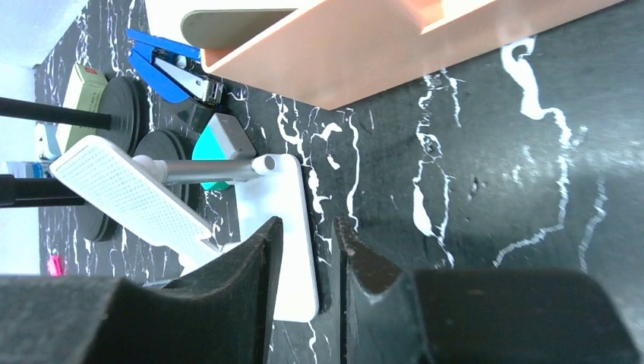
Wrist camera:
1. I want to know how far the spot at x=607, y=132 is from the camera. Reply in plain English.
About 12.8 cm from the camera.
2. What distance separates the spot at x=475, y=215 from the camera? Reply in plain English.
I'd estimate 15.7 cm.
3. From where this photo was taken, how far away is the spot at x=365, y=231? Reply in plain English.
Estimated at 19.3 cm.
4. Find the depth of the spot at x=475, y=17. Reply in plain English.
I'd say 12.5 cm.
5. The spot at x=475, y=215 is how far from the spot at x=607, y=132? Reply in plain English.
Approximately 6.0 cm.
